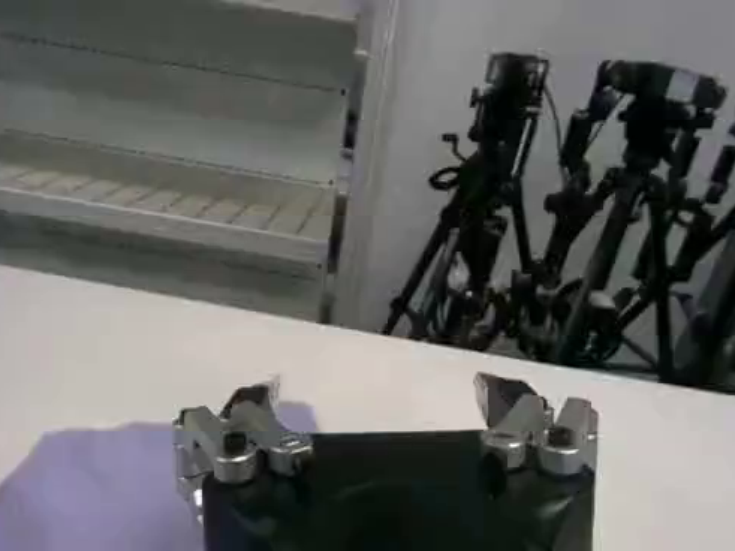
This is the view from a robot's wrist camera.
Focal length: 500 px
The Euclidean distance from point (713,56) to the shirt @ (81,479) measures 1498 mm.
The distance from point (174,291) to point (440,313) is 685 mm.
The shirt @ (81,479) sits 246 mm from the camera.
